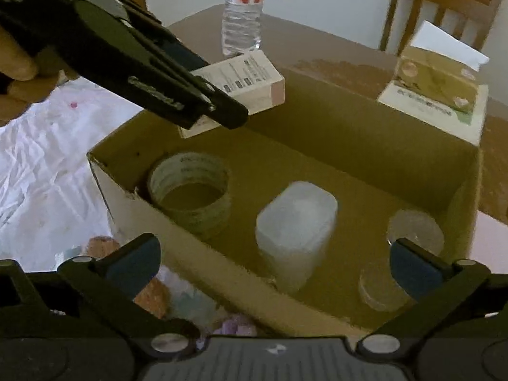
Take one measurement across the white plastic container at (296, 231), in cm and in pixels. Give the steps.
Physical size ≈ 7.9 cm
Opposite edges: (271, 274), (315, 185)
Size in pixels = √((315 - 271)² + (274 - 185)²) = 99 px
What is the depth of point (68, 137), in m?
0.418
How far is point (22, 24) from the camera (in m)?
0.118
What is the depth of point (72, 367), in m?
0.043
